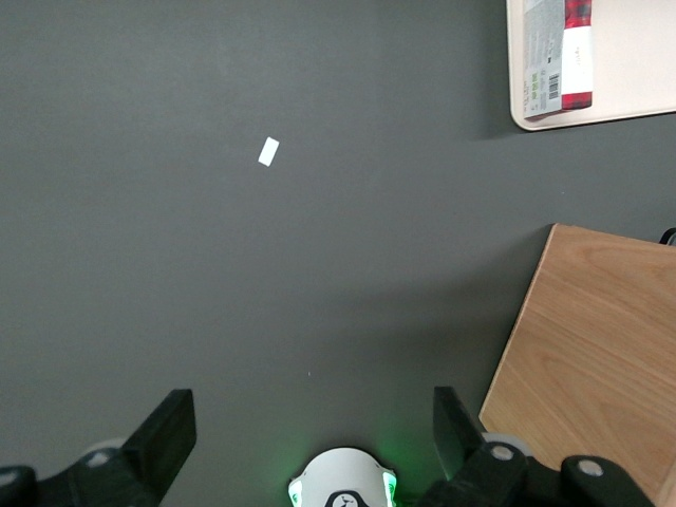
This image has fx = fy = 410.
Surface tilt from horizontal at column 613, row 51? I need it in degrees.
1
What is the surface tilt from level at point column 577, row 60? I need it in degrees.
4
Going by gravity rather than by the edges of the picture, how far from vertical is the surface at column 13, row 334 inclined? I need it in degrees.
90
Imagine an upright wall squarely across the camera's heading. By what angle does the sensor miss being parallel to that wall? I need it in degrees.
77
